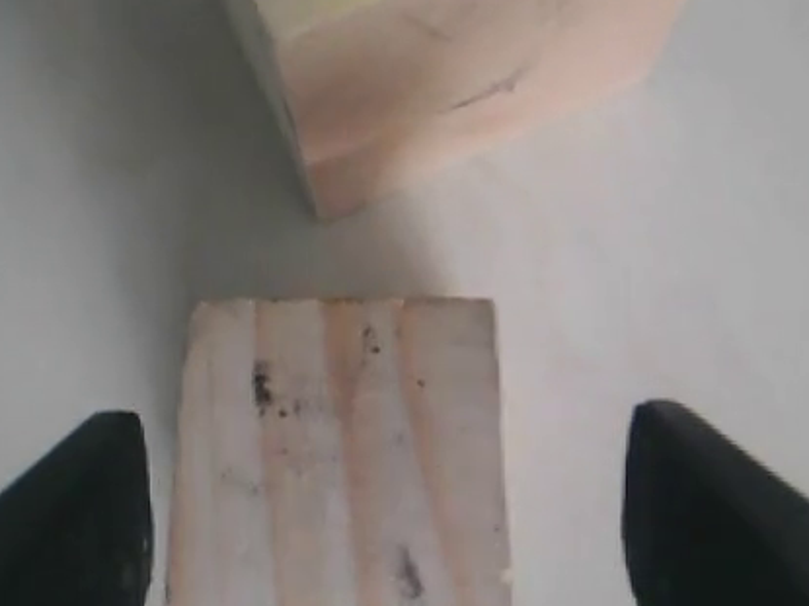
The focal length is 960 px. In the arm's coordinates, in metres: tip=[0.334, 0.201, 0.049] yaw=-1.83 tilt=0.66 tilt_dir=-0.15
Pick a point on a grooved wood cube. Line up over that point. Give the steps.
Grooved wood cube: pixel (342, 470)
Where the gripper would land: (395, 483)
Gap right in the image ≈ -0.008 m
Gap up in the image ≈ 0.002 m
Image right, in the arm's axes = (cos(yaw), sin(yaw)) = (cos(-1.83), sin(-1.83)) = (-0.256, -0.967)
Image up, in the arm's axes = (-sin(yaw), cos(yaw)) = (0.967, -0.256)
Move = gap right × image right + gap up × image up = -0.008 × (-0.256, -0.967) + 0.002 × (0.967, -0.256) = (0.004, 0.007) m
Goal = tip + move = (0.334, 0.201) + (0.004, 0.007) = (0.338, 0.208) m
Length of the move = √(0.004² + 0.007²) = 0.008 m
Lined up to begin with (within 0.02 m)? 0.008 < 0.02, so yes
